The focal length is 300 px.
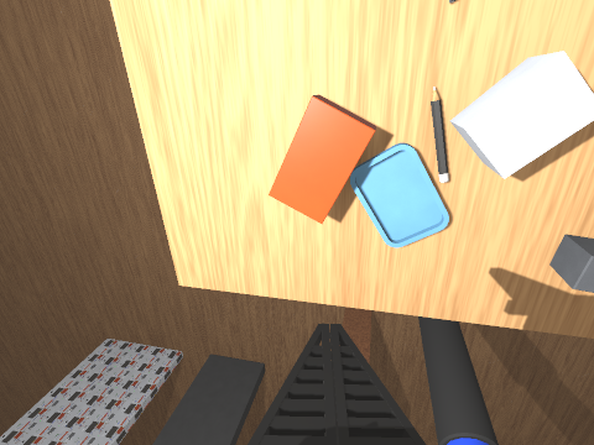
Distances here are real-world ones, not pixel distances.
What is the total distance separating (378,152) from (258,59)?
162 mm

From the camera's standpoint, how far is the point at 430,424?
170.2 cm

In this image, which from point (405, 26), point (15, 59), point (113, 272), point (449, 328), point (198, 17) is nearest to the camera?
point (405, 26)

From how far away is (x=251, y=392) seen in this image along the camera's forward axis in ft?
5.461

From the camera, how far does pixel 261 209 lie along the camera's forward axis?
39.3 centimetres

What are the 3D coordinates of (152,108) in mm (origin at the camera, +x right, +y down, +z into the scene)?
(-174, -140, 374)

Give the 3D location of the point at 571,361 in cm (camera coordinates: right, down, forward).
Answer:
(127.4, 64.5, 130.6)

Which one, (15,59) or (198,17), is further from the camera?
(15,59)

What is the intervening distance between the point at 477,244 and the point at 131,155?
5.038 feet

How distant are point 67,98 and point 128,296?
1.126 m

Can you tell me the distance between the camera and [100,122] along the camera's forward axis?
143.1 cm

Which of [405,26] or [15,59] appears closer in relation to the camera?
[405,26]

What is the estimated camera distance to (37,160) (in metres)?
1.622

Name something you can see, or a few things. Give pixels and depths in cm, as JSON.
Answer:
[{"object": "pencil", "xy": [439, 136], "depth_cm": 29.4}, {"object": "tray", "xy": [399, 195], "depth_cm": 33.5}, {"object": "block", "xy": [527, 113], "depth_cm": 22.5}, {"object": "box", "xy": [321, 157], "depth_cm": 30.6}]

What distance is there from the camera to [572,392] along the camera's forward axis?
4.497 ft

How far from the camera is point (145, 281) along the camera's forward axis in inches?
70.88

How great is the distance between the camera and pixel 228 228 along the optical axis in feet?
1.375

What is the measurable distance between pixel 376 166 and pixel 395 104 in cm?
6.6
